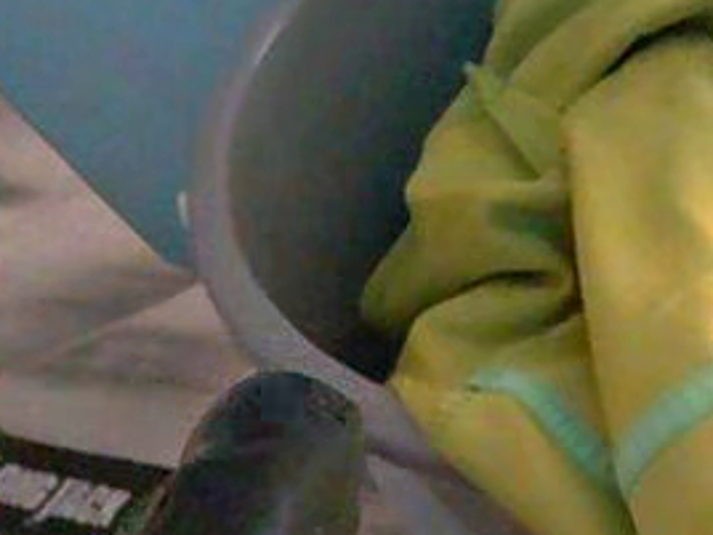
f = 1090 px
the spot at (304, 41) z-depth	0.44 m
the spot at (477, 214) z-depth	0.33 m
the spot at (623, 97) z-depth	0.31 m
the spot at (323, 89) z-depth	0.44 m
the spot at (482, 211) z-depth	0.33 m
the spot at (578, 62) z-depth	0.35 m
